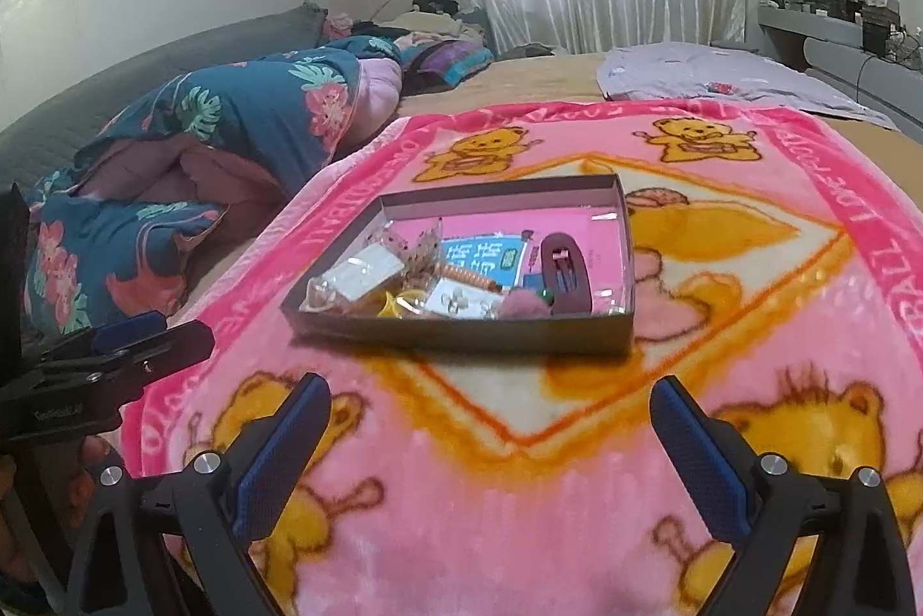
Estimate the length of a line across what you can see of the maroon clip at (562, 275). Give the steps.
Actual size ≈ 3.3 cm
Edges: (544, 280), (586, 270)
Apparent size = √((586 - 544)² + (280 - 270)²) = 43 px
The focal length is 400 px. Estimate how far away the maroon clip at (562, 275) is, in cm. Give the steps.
Distance = focal length · actual size / apparent size = 400 · 3.3 / 43 = 30.7 cm
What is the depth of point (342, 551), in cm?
17.9
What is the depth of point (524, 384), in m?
0.26
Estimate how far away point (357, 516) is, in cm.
19.4
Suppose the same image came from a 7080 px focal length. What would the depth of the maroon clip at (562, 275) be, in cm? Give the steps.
Distance = focal length · actual size / apparent size = 7080 · 3.3 / 43 = 543.3 cm
